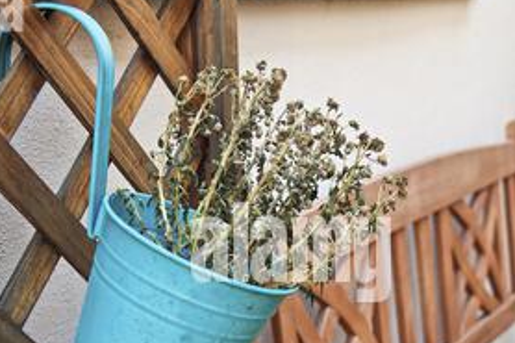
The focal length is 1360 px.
The camera sees the bucket handle at pixel (99, 104) at a depth of 41.9 inches.
Relative to the camera, the hanging bucket at pixel (149, 301) sits at a depth of 42.1 inches.
Taking depth into account, the hanging bucket at pixel (149, 301) and the bucket handle at pixel (99, 104) are 6.2 inches apart.
